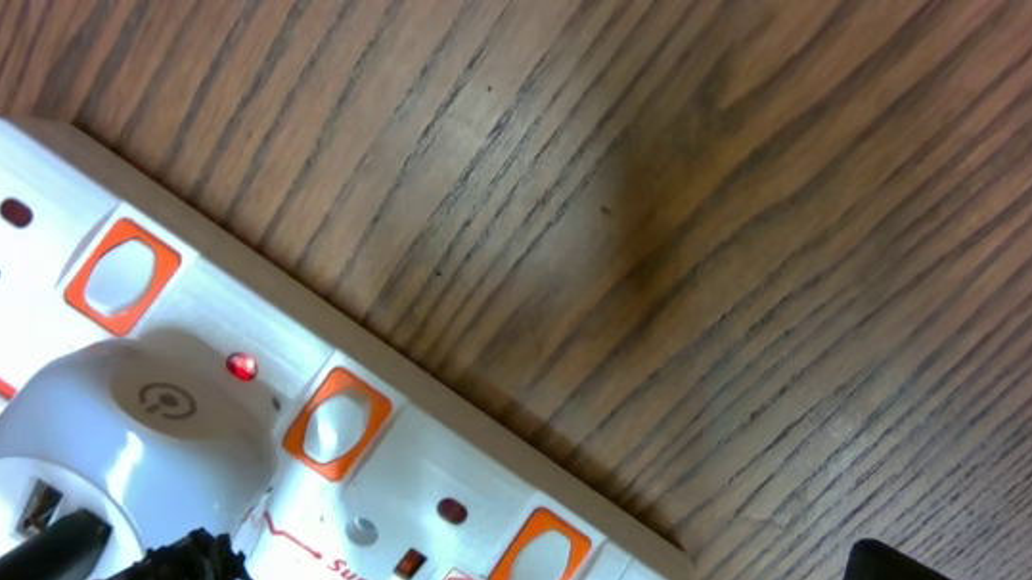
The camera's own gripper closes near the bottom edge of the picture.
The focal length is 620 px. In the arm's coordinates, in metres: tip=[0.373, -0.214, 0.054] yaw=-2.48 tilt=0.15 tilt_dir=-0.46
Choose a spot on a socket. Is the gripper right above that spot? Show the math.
Socket: at (439, 460)
Where the gripper would land: (561, 412)
Offset right in the picture ≈ -0.026 m
Offset up in the picture ≈ -0.004 m
Picture right, in the arm's axes = (cos(yaw), sin(yaw)) = (cos(-2.48), sin(-2.48)) = (-0.789, -0.614)
Picture up, in the arm's axes = (-sin(yaw), cos(yaw)) = (0.614, -0.789)
Move = offset right · picture right + offset up · picture up = -0.026 · (-0.789, -0.614) + (-0.004) · (0.614, -0.789) = (0.018, 0.019) m
Target = tip + move = (0.373, -0.214) + (0.018, 0.019) = (0.391, -0.195) m
Length of the move = √(0.018² + 0.019²) = 0.026 m
Lined up (within 0.02 m)? 0.026 ≥ 0.02, so no
